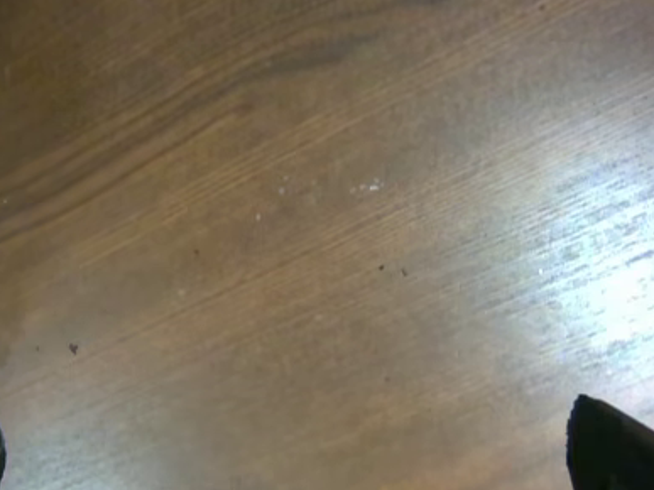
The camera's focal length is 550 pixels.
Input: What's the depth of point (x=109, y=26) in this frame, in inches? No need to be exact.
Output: 9 in
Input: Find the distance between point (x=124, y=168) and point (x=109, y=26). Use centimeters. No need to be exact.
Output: 6 cm
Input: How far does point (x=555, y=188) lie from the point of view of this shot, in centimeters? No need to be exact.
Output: 27 cm
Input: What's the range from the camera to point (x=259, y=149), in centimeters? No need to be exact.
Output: 25 cm
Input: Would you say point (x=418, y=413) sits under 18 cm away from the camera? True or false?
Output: False
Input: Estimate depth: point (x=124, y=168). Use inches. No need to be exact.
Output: 10 in
